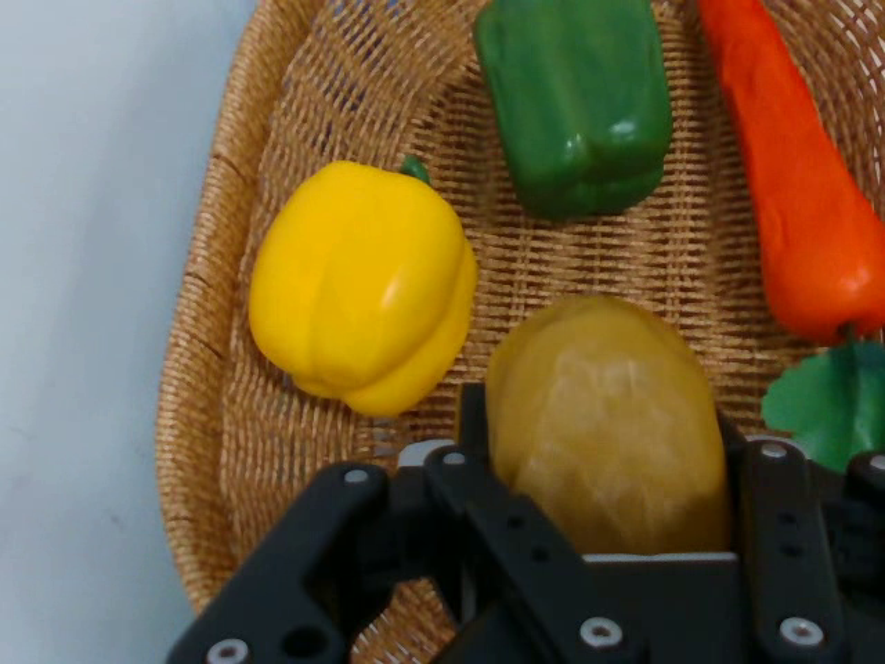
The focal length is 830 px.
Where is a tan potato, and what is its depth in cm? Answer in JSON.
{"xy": [607, 422], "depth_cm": 14.7}
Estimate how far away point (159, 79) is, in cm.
39.3
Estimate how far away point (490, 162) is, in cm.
34.3
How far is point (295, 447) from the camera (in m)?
0.293
